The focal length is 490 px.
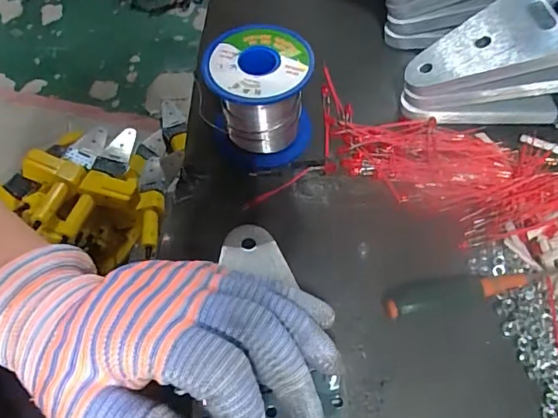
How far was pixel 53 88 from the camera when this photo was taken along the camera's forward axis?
4.982 ft

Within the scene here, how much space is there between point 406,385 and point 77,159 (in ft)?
3.184

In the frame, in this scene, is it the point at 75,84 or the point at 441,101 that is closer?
the point at 441,101

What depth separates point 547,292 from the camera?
26.9cm

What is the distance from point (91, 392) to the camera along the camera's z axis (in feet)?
0.642

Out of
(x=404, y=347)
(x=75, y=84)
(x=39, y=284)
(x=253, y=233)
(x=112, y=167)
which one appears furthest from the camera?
(x=75, y=84)

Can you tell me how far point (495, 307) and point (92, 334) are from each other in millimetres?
203

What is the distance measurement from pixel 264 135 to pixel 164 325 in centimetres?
15.7

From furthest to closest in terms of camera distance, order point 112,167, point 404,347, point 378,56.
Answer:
point 112,167 → point 378,56 → point 404,347

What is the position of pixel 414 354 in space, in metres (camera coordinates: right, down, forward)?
(0.071, 0.076, 0.257)

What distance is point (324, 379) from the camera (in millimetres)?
227

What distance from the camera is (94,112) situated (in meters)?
1.431

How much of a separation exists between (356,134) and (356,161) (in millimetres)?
23

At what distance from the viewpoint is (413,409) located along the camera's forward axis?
0.244 meters

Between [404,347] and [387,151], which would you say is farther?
[387,151]

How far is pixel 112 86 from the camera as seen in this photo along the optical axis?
1506 millimetres

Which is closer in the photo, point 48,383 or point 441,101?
point 48,383

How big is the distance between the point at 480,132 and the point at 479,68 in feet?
0.162

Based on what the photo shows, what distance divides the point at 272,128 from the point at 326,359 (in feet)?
0.493

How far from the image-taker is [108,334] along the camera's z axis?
0.195m

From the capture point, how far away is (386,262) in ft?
0.932

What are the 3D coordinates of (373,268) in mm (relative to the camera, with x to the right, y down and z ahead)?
(55, 34, 282)

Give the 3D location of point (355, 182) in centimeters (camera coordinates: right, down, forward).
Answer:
(4.9, -1.7, 31.7)
